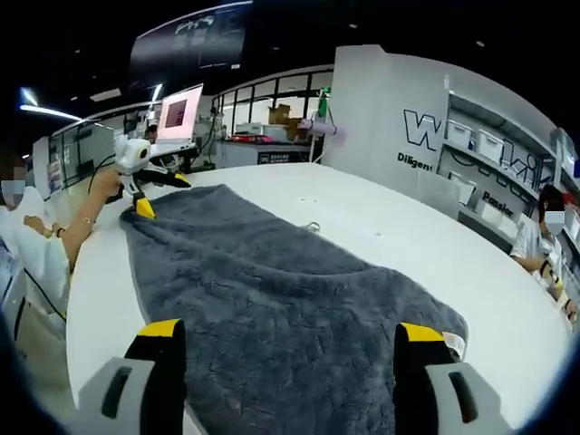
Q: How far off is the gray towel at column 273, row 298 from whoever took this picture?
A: Depth: 8.5 inches.
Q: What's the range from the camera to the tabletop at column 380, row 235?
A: Roughly 16.2 inches from the viewpoint.
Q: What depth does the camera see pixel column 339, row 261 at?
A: That's 11.5 inches.
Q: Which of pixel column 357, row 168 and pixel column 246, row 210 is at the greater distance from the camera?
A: Pixel column 357, row 168, it's more distant.
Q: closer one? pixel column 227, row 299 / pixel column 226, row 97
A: Should be pixel column 227, row 299.
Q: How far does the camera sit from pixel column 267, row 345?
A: I'd say 6.4 inches.
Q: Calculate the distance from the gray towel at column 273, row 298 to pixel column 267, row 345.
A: Straight line: 2.5 inches.
